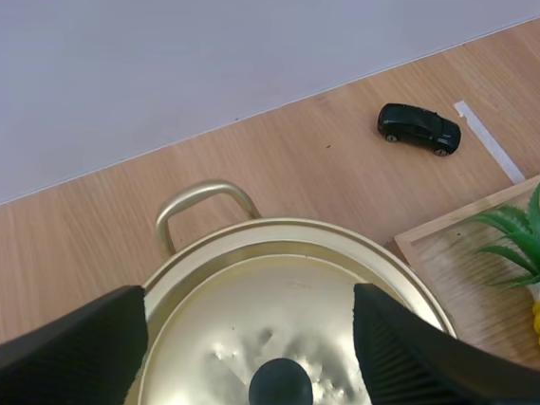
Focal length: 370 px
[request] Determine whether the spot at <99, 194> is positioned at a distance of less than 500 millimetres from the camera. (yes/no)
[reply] yes
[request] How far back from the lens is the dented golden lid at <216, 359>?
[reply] 6.8 inches
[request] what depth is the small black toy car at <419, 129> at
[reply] 11.3 inches
